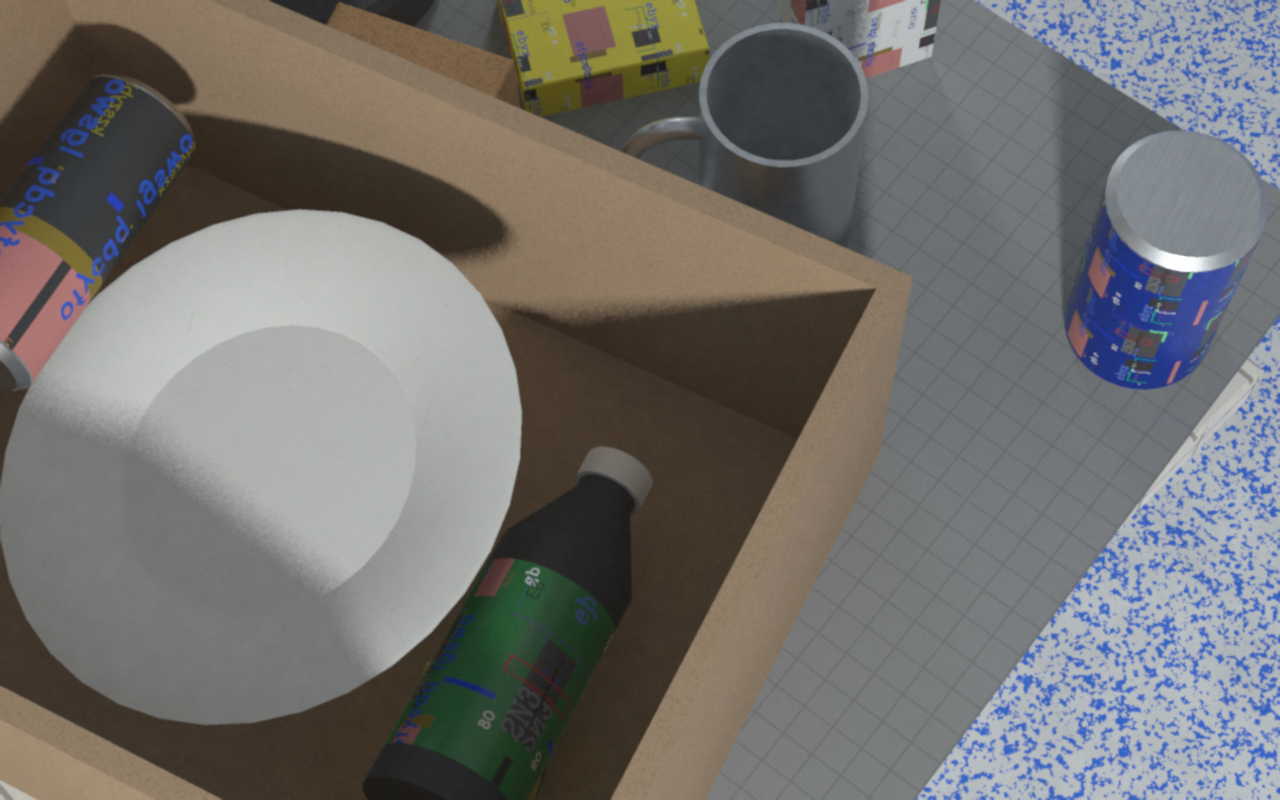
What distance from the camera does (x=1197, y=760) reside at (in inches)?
74.73

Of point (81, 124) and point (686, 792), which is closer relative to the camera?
point (686, 792)

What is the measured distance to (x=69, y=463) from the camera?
3.057 ft

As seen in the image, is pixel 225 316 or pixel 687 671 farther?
pixel 225 316

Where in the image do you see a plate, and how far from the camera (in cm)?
(260, 467), 91.9 cm

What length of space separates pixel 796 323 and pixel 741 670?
0.14 m

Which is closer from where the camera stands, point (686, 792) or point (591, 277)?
point (686, 792)

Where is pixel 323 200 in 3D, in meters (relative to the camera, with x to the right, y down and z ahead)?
(-0.144, -0.091, 1.046)

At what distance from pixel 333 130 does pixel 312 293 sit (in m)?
0.08

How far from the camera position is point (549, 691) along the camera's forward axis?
2.905 ft

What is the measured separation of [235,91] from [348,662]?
27.1cm

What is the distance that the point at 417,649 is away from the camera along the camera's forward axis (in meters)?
0.98

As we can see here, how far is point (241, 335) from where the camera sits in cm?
94.6

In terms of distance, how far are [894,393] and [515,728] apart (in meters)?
0.26

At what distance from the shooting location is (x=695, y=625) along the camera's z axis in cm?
98.7

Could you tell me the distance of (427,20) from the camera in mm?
1122

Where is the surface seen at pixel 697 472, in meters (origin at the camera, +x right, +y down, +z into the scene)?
(0.025, 0.032, 1.016)

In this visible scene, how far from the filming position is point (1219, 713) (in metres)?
1.91

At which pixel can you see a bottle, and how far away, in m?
[520,647], 0.885 m
